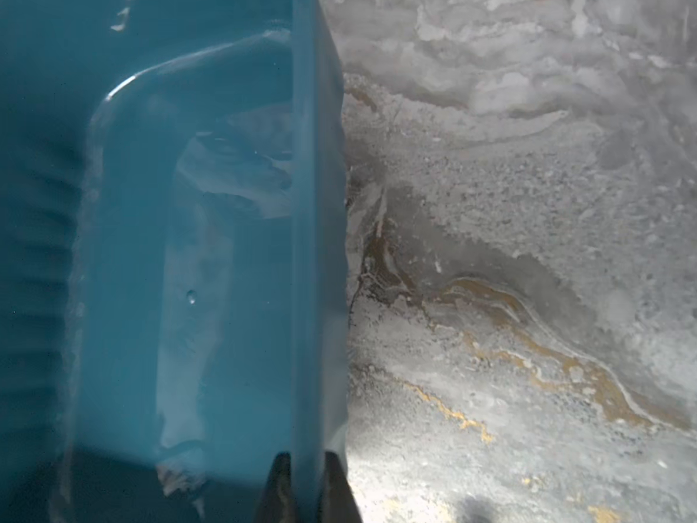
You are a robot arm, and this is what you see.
3D distance between the spot at pixel [203, 332] and the spot at pixel [682, 177]	199 mm
the spot at pixel [662, 380] depth value	160 mm
the spot at pixel [682, 177] distance from lens	162 mm
measured depth of the spot at pixel [664, 101]	164 mm
the spot at pixel [593, 62] distance from lens	171 mm
